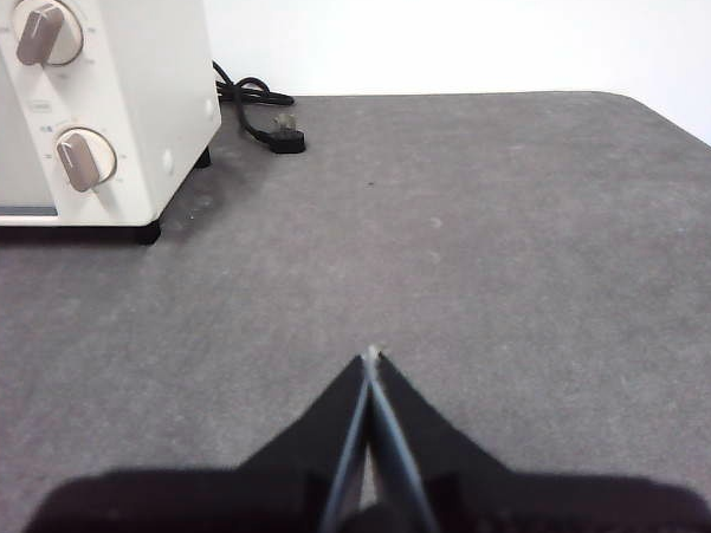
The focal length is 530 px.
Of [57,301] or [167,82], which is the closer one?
[57,301]

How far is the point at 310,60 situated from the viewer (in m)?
0.701

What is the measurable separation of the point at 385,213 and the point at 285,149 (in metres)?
0.165

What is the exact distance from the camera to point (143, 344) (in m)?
0.309

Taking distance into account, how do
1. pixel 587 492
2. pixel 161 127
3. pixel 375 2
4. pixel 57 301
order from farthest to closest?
pixel 375 2 → pixel 161 127 → pixel 57 301 → pixel 587 492

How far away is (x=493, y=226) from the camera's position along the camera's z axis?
0.421 m

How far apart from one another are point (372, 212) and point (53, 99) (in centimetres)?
23.2

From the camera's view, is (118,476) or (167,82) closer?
(118,476)

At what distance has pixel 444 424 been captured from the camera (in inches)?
3.69

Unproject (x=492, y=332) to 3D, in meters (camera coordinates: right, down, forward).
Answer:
(0.082, 0.040, 0.316)

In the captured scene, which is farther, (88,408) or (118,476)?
(88,408)

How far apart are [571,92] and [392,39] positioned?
0.852 feet

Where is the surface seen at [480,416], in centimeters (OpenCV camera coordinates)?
(6.2, 7.5, 26.3)

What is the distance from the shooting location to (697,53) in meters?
0.702

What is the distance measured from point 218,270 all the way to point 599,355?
0.248 meters

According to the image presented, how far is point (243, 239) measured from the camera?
0.407m

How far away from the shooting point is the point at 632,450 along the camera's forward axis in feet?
0.807

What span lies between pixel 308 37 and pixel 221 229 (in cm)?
37.9

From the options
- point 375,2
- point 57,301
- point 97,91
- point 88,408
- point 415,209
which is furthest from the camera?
point 375,2

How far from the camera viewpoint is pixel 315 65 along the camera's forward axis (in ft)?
2.313

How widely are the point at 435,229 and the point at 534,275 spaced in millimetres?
88

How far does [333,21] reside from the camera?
26.58 inches

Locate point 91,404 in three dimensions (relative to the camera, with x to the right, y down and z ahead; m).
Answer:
(-0.132, 0.069, 0.273)
